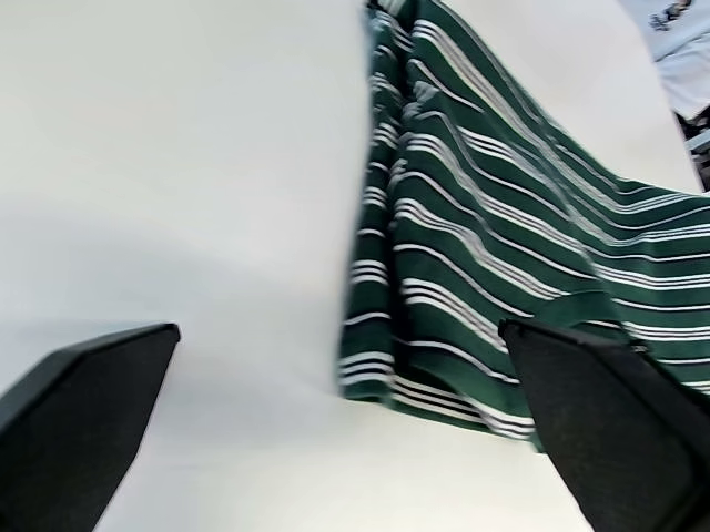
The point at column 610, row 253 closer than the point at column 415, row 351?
No
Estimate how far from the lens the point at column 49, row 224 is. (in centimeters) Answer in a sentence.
I'd say 9.4 cm.
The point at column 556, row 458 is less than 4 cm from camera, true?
No
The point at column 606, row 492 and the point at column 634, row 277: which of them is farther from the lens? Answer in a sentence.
The point at column 634, row 277 is deeper.
